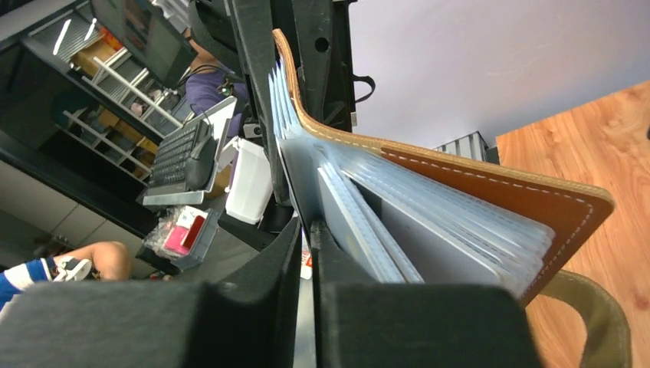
<question>Am I right that the surface at <392, 205> is closer to the camera than the surface at <450, 100>, or not?
A) Yes B) No</question>
<answer>A) Yes</answer>
<question>Please estimate how far the surface at <228, 133> lies from the surface at <507, 174>.
A) 1.135 m B) 0.521 m C) 0.239 m D) 0.110 m</question>
<answer>B) 0.521 m</answer>
<question>How much is the distance from the surface at <165, 115> to the surface at <266, 67>?
A) 1.240 m B) 0.663 m C) 4.345 m D) 2.322 m</question>
<answer>C) 4.345 m</answer>
<question>Depth of the surface at <228, 133> from the viewer?
A) 0.884 m B) 0.564 m</question>
<answer>B) 0.564 m</answer>
<question>Is the surface at <266, 67> nearer the camera than the surface at <119, 50> is?
A) No B) Yes</question>
<answer>B) Yes</answer>
<question>Is distance camera to the surface at <507, 174> smaller than 0.07 m?
A) No B) Yes</question>
<answer>A) No</answer>
<question>Determine whether the surface at <165, 115> is positioned at a distance of less than 2 m from the camera.
A) Yes B) No</question>
<answer>B) No</answer>
<question>The surface at <119, 50> and the surface at <450, 100>: distance?
A) 4.302 m B) 2.653 m C) 6.975 m D) 1.636 m</question>
<answer>A) 4.302 m</answer>
